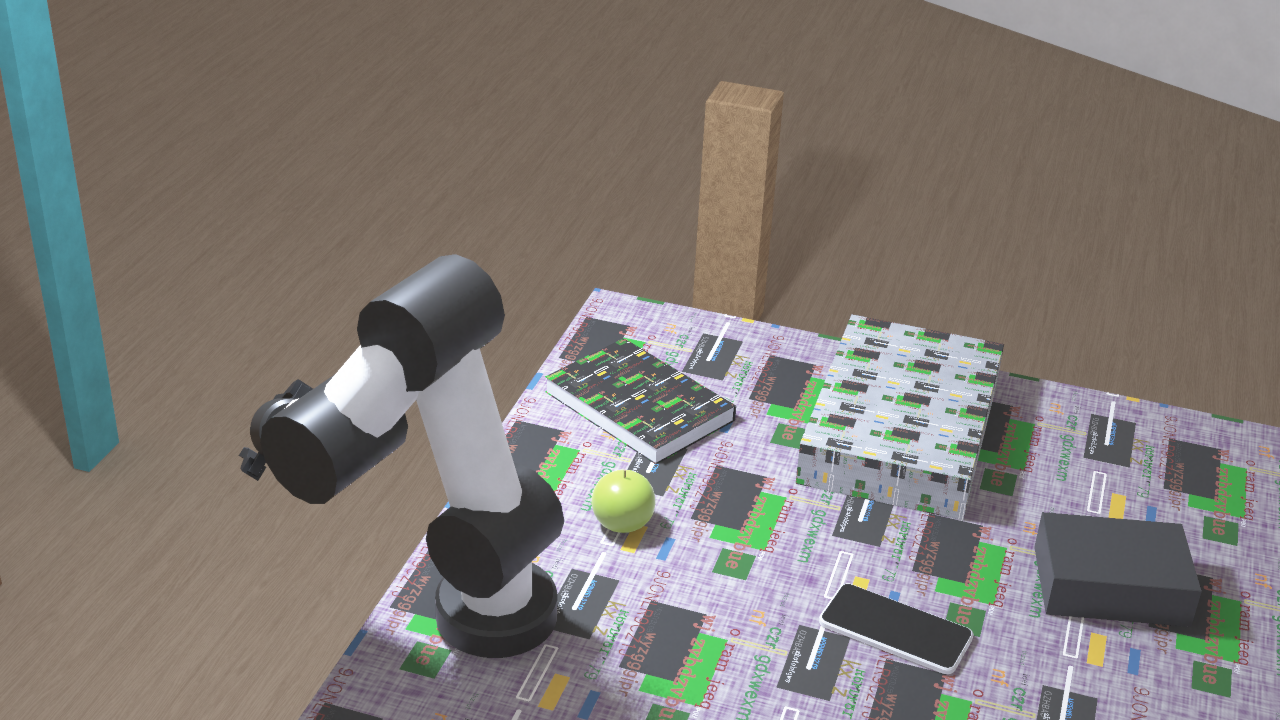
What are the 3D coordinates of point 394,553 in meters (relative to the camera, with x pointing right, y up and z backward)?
(-0.397, -0.313, -2.727)

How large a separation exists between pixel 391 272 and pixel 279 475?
1.96m

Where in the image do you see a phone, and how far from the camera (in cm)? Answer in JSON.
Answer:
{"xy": [897, 628], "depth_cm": 166.7}

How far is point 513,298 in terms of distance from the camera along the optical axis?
3.39 m

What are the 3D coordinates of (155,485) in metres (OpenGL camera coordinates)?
(-0.819, -0.212, -2.849)

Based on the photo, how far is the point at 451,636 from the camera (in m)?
1.62

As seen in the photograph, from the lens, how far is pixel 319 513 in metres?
2.80

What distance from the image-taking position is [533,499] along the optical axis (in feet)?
5.21

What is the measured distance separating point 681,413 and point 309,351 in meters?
1.44

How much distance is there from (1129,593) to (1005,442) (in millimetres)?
310

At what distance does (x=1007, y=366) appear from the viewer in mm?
3256

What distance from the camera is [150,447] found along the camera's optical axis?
9.634ft

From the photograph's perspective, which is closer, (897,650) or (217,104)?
(897,650)

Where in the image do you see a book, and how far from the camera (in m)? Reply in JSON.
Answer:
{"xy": [640, 400], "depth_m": 1.952}

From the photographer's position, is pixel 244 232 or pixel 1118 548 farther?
pixel 244 232

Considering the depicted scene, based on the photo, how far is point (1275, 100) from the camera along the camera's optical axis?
422.6 cm

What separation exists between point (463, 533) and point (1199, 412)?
3.137ft

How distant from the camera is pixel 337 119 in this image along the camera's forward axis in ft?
13.26

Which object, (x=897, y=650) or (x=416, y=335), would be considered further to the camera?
(x=897, y=650)
